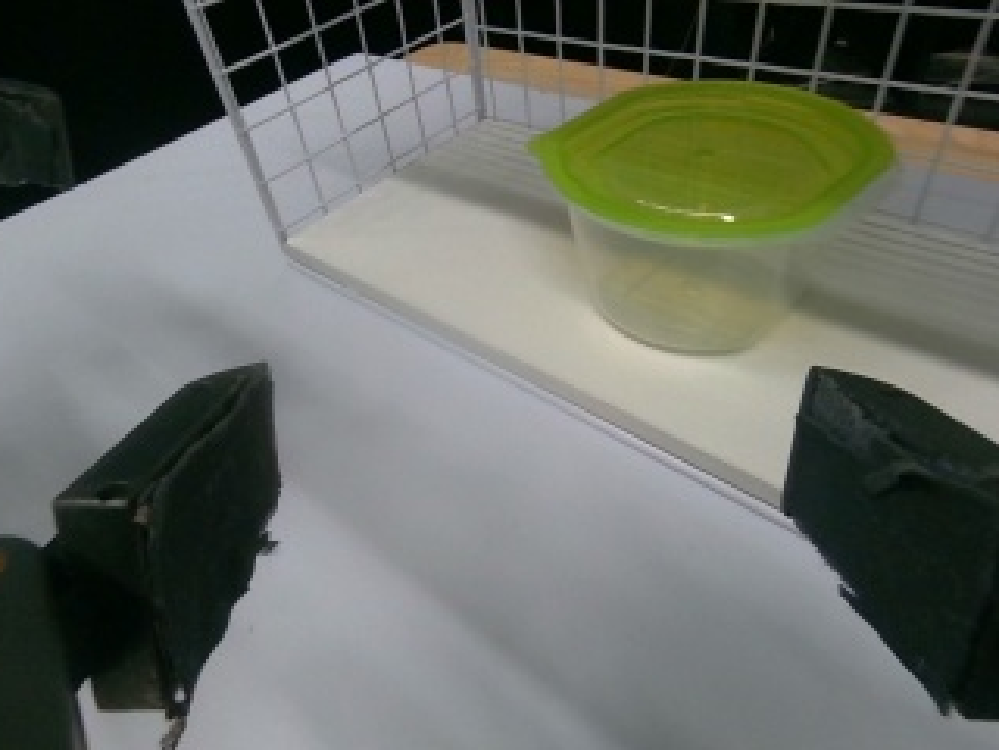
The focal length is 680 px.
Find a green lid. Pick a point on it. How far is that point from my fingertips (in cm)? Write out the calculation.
Where the fingertips would meet: pixel (517, 426), depth ~ 11.2 cm
Green lid: pixel (707, 160), depth ~ 22.8 cm
Ahead = object depth - fingertip depth = 22.8 - 11.2 = 11.6 cm
Right of the fingertips ~ 7.4 cm
Down from the fingertips ~ -8.1 cm
Straight-line distance = sqrt(ahead**2 + right**2 + down**2) = sqrt(11.6**2 + 7.4**2 + (-8.1)**2) = 16.0 cm
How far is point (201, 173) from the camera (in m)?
0.447
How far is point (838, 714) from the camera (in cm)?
16.6
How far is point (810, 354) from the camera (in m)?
0.234
